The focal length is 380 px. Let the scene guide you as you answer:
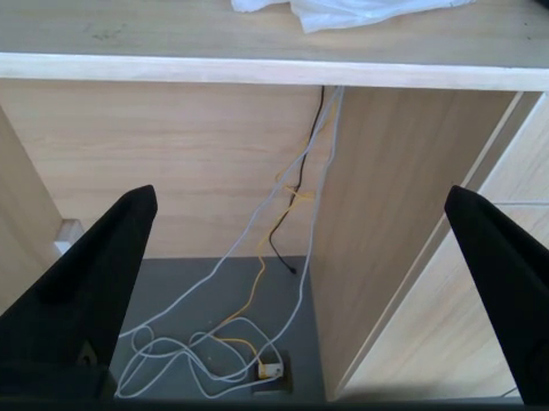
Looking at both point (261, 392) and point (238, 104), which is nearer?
point (238, 104)

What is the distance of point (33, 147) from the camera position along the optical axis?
92.9 cm

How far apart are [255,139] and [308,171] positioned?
0.169 meters

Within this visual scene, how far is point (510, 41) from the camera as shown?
0.994ft

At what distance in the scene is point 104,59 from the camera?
24.6cm

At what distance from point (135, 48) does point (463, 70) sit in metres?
0.220

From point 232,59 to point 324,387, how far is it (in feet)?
3.326

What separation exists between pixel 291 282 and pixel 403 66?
1.035 metres

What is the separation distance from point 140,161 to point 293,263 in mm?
587

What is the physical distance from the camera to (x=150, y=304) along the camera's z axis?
1.179 m

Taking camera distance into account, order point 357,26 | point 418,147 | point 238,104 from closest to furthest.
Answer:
point 357,26
point 418,147
point 238,104

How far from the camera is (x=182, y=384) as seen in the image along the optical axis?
3.423ft

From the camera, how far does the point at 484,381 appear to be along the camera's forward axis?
2.803 feet

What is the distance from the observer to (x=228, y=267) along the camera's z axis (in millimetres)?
1260

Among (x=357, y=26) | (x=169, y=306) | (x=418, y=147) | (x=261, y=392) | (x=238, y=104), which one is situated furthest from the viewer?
(x=169, y=306)

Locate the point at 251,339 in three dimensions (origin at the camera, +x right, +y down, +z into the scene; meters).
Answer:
(-0.065, 0.394, 1.119)

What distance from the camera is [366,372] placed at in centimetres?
77.8

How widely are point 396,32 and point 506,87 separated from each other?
89mm

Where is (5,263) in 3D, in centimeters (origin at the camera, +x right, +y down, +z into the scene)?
(-59.0, 12.7, 84.9)

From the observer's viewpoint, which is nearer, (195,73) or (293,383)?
(195,73)

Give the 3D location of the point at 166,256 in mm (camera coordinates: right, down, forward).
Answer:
(-353, 170, 1274)

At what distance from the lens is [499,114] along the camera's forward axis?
1.106ft
